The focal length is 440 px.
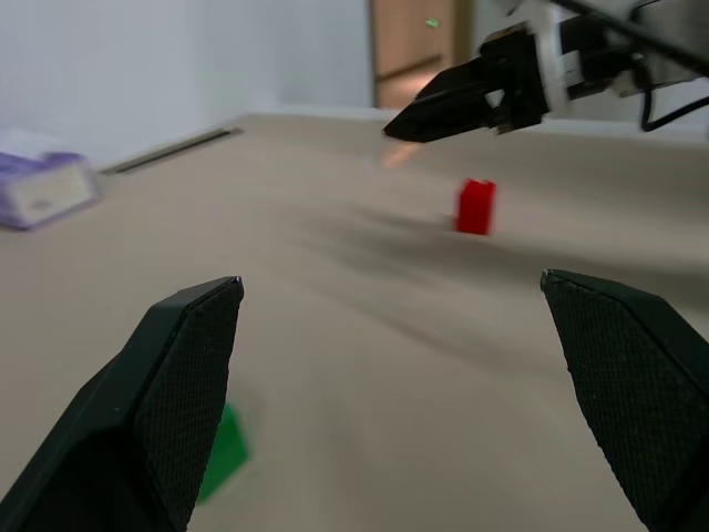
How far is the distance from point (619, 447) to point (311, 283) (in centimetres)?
28.6

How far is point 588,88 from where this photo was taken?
26.2 centimetres

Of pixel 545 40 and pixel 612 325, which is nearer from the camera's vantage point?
pixel 612 325

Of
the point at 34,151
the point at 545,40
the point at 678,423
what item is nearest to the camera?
the point at 678,423

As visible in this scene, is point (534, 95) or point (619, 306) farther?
point (534, 95)

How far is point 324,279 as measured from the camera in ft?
1.145

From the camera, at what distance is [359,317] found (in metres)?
0.305

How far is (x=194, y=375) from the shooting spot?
73mm

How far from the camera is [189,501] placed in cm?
7.0

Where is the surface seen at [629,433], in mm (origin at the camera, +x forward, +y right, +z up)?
(71, 45, -28)

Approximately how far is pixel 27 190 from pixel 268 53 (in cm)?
56.9

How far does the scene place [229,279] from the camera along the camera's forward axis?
96mm

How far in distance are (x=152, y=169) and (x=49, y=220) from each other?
202 millimetres

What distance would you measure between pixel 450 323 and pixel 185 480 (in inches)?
9.44

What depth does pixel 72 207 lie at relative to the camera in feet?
1.672

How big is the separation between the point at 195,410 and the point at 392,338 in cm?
21.7

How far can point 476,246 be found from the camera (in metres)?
0.375

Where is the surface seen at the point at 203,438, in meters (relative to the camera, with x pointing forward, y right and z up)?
(0.076, -0.026, -0.030)

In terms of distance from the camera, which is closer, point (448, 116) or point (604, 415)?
point (604, 415)

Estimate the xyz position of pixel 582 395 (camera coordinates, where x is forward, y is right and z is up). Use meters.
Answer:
(0.085, 0.045, -0.025)

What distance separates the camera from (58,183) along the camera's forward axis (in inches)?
19.45

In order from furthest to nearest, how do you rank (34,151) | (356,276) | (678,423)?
(34,151)
(356,276)
(678,423)

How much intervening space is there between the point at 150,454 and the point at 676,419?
2.90 inches
